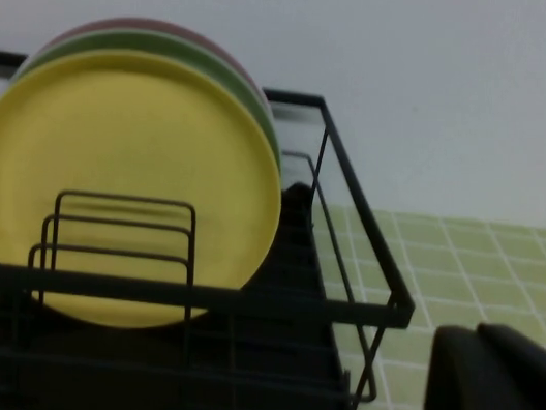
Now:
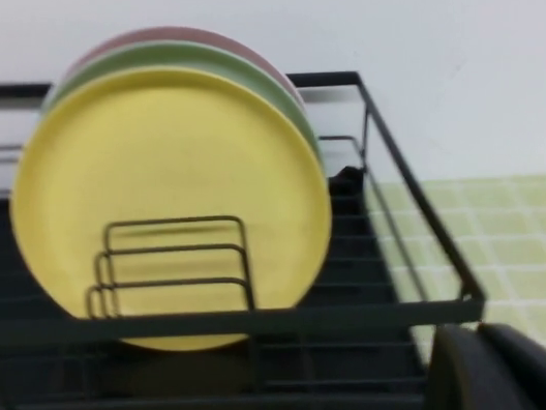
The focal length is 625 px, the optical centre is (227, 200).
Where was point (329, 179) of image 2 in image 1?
[282, 189]
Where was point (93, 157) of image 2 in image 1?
[61, 124]
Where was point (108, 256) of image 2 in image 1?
[56, 220]
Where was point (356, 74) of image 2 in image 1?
[321, 98]
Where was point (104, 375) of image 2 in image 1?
[34, 338]
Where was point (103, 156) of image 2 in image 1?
[72, 125]
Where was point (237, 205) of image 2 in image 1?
[191, 195]
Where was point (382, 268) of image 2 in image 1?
[315, 280]
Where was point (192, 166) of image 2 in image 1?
[156, 149]
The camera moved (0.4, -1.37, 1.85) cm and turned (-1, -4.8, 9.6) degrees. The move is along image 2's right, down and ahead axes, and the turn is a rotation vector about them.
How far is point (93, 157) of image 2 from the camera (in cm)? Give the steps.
Same point in image 1: (61, 124)
Lens distortion: small
Without the rotation = (61, 124) rotated by (1, 4.8, -9.6) degrees = (104, 138)
Disparity in y = 138 - 157 = -19 px
Pixels from centre = 138 - 200 = -62 px
Depth = (focal length * move down - pixels from centre * move ahead) / disparity = (625 * (-1.37) - (-62) * 1.85) / (-19) = (-856.25 - (-114.7)) / (-19) = -741.55 / (-19) = 39.0 cm
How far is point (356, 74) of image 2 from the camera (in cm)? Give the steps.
Same point in image 1: (321, 98)
Lens distortion: small
Without the rotation = (321, 98) rotated by (1, 4.8, -9.6) degrees = (356, 66)
Disparity in y = 66 - 74 = -8 px, too small to triangulate
Depth ≈ 56.4 cm
